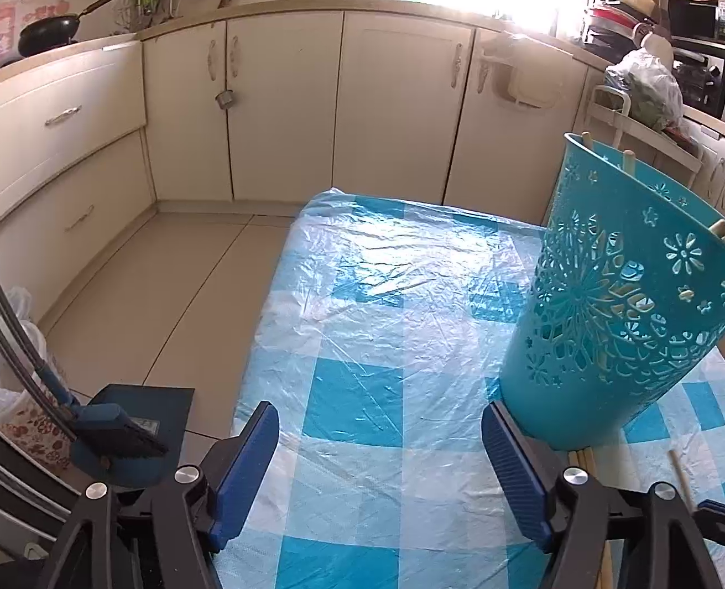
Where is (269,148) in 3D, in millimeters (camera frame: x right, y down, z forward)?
(-307, -479, 1013)

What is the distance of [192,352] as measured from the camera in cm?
72.2

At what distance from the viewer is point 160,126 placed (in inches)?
37.34

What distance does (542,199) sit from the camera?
994mm

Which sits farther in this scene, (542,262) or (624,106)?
(624,106)

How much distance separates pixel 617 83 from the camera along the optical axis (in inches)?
22.46

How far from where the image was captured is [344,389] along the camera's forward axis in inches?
7.71

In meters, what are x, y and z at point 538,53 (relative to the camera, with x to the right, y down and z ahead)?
(0.425, -0.613, 0.605)

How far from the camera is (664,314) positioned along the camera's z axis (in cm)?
9.1

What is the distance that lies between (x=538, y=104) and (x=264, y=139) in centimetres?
82.7

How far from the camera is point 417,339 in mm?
232

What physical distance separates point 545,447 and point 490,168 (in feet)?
3.43

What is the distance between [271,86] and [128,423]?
0.96 meters

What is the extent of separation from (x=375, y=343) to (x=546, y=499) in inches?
6.62

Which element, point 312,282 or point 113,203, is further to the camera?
point 113,203

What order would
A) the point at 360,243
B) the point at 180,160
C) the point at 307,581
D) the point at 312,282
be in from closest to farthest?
1. the point at 307,581
2. the point at 312,282
3. the point at 360,243
4. the point at 180,160

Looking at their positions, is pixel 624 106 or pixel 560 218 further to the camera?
pixel 624 106

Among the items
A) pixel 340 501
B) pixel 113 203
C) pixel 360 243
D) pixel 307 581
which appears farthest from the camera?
pixel 113 203

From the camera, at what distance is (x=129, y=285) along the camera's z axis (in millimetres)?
877

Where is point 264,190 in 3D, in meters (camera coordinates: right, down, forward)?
(-0.345, -0.366, 1.120)

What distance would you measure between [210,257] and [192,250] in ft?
0.33

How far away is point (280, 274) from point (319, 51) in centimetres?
86.7

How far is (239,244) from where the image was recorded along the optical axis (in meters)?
1.06
